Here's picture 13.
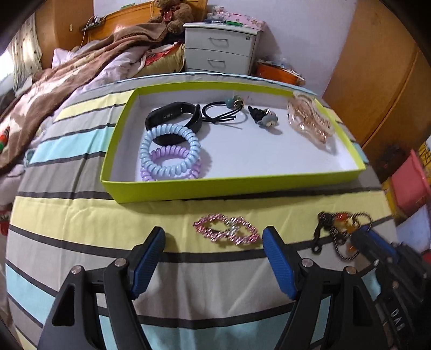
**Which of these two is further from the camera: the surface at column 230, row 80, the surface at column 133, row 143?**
The surface at column 230, row 80 is the more distant one.

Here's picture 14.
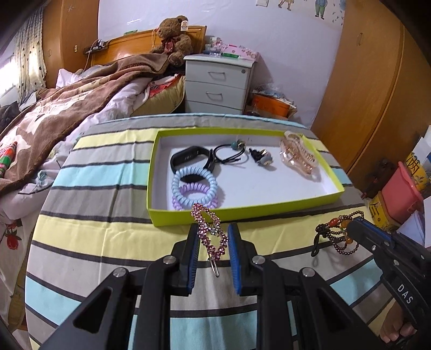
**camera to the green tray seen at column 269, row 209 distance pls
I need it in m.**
I'd say 0.180 m.

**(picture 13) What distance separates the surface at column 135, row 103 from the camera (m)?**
Estimated at 0.176 m.

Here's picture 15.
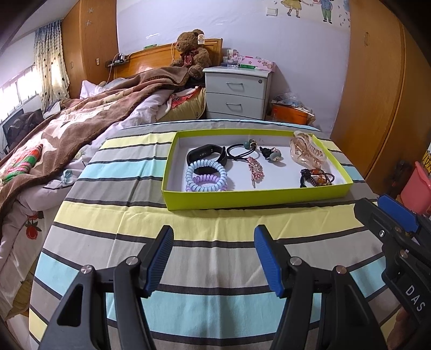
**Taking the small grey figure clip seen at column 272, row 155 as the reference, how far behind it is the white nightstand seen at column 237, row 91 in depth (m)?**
0.640 m farther.

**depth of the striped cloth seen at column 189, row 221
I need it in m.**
Estimated at 0.192 m.

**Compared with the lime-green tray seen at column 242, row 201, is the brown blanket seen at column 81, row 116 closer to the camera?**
No

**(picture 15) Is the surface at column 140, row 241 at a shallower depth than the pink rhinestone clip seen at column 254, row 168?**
Yes

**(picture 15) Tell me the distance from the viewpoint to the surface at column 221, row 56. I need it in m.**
It's 1.071 m away.

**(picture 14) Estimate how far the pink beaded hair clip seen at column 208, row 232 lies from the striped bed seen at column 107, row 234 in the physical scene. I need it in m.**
Just about 0.126 m.

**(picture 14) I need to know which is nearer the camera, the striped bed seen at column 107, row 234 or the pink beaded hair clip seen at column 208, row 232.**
It looks like the pink beaded hair clip is nearer.

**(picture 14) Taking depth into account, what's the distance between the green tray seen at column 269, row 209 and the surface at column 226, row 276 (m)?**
Straight line: 0.088 m.

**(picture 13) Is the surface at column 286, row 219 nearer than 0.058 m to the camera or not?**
No

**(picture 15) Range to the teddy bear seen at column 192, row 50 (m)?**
Somewhere near 0.914 m.

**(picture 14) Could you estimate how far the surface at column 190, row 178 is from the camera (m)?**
0.212 m from the camera.

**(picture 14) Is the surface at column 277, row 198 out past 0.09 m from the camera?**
Yes

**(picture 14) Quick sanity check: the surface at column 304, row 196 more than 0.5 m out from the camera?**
No

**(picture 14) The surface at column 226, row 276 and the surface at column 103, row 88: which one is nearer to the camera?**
The surface at column 226, row 276 is nearer.

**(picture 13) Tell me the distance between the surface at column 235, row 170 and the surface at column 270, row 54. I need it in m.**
approx 1.284 m

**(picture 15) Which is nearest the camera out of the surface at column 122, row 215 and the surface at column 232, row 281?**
The nearer one is the surface at column 232, row 281.

